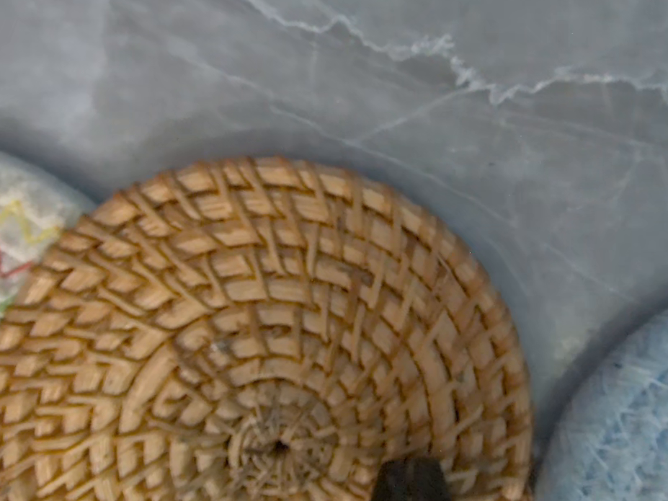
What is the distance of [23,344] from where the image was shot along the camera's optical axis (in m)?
0.11

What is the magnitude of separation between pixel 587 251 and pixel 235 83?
0.252ft

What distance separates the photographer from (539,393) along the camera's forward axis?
98 millimetres

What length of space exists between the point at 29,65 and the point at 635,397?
136mm

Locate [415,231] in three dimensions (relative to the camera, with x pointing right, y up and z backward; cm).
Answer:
(1.6, 0.4, -9.3)

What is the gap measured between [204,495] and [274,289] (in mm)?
43

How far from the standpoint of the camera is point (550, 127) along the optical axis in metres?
0.09

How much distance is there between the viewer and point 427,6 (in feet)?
0.29

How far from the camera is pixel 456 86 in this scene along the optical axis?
0.09m

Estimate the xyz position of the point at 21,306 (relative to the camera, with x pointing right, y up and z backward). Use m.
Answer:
(-0.059, -0.009, -0.108)

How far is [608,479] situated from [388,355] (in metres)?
0.05

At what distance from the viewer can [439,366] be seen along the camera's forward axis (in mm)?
96

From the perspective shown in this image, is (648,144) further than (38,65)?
No

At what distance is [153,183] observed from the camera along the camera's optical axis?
101mm

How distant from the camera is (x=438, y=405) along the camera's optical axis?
0.10 meters

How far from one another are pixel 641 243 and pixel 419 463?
5.9 cm

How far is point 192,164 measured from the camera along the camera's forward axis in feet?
0.33

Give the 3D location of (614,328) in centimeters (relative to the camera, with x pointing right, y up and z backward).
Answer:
(5.7, -1.5, -9.2)

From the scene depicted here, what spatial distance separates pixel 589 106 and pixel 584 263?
29mm
